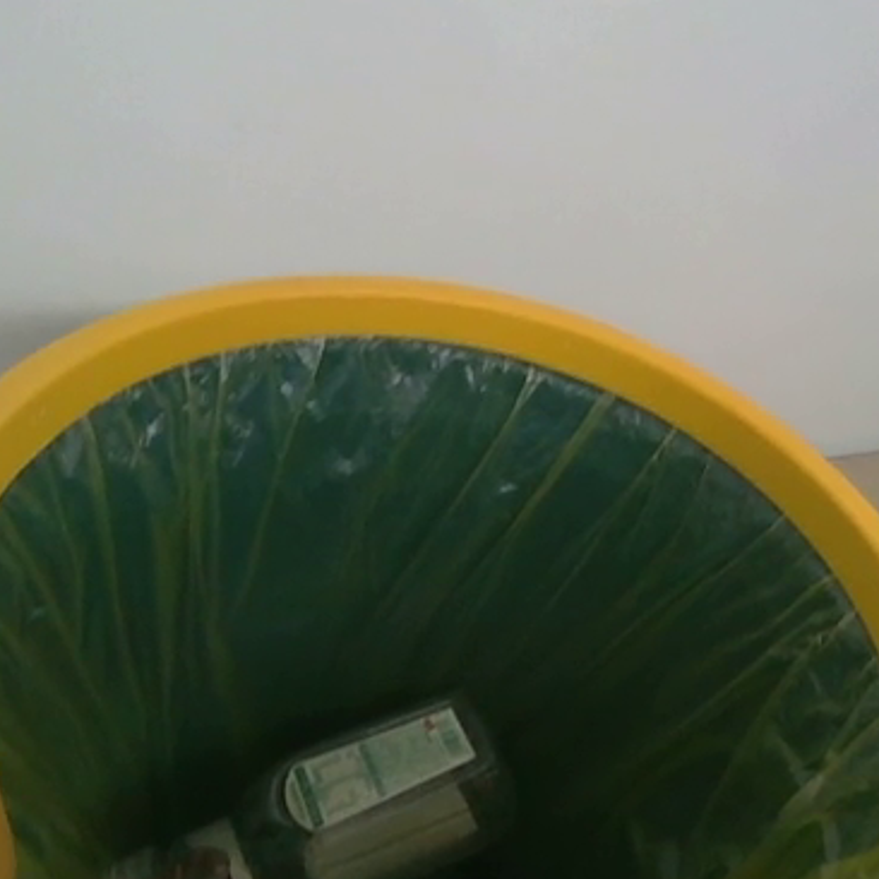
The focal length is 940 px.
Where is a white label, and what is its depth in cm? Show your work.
Pixel: (332, 786)
Edge pixels: (285, 805), (465, 737)
Apparent size = sqrt((465 - 285)^2 + (805 - 737)^2) = 192 px
Physical size ≈ 7.8 cm
Distance = focal length * physical size / apparent size = 940 * 7.8 / 192 = 38.2 cm
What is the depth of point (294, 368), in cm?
32.7
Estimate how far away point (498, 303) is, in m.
0.339
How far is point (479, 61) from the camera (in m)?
0.510
